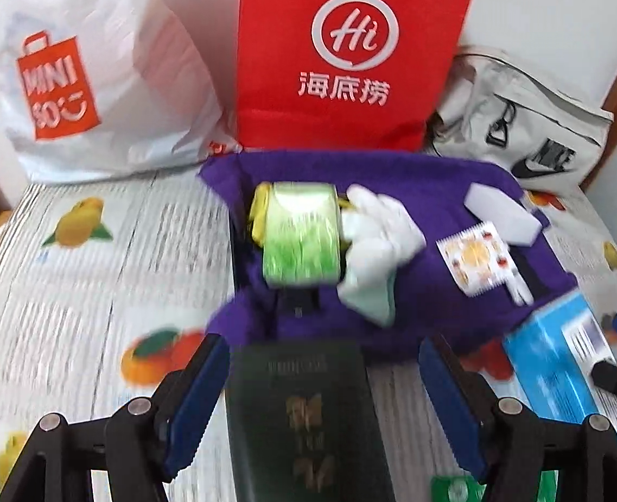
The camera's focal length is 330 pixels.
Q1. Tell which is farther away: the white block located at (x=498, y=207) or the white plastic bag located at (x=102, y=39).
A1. the white block

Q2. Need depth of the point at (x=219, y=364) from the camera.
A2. 10.3 cm

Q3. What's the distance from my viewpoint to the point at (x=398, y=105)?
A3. 33.8 cm

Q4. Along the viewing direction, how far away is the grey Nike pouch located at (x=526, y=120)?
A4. 34.3 cm

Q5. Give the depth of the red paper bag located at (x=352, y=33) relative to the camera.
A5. 27.3 cm

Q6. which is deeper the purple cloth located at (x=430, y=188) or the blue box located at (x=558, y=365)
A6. the purple cloth

